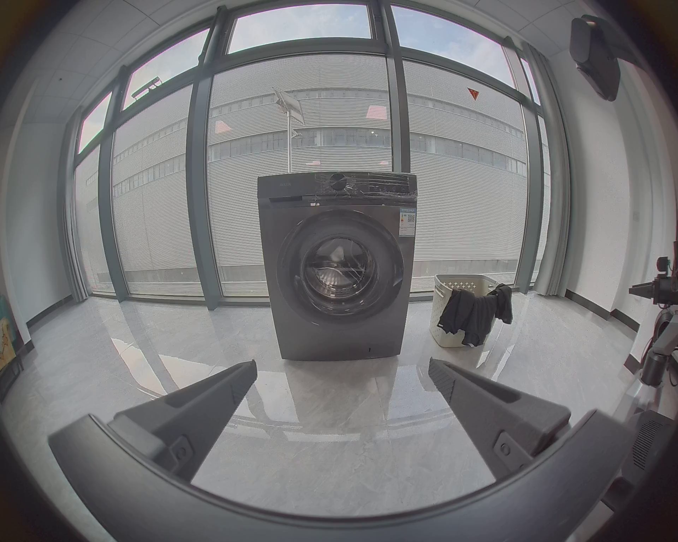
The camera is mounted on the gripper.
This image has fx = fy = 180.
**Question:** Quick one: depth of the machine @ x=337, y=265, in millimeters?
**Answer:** 718 millimetres

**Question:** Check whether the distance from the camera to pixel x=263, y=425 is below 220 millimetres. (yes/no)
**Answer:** No

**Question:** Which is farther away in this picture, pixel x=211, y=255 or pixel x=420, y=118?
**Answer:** Pixel x=211, y=255

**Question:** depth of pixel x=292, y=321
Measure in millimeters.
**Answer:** 754 millimetres

